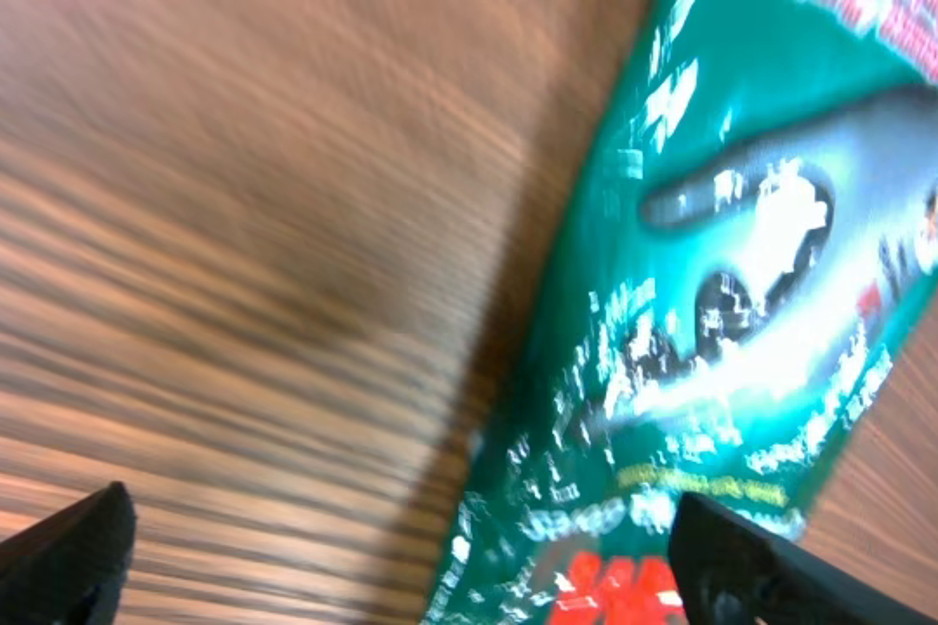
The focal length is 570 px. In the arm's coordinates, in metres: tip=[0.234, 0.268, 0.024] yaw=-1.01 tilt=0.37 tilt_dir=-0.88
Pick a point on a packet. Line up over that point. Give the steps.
Packet: at (758, 242)
Going straight down, the gripper lands at: (346, 413)
Gap right in the image ≈ 0.089 m
Gap up in the image ≈ 0.036 m
Image right, in the arm's axes = (cos(yaw), sin(yaw)) = (cos(-1.01), sin(-1.01)) = (0.532, -0.847)
Image up, in the arm's axes = (-sin(yaw), cos(yaw)) = (0.847, 0.532)
Move = gap right · image right + gap up · image up = 0.089 · (0.532, -0.847) + 0.036 · (0.847, 0.532) = (0.078, -0.056) m
New position = tip + move = (0.234, 0.268) + (0.078, -0.056) = (0.312, 0.212) m
Length of the move = √(0.078² + (-0.056)²) = 0.096 m
Lined up to begin with (within 0.02 m)? 0.096 ≥ 0.02, so no
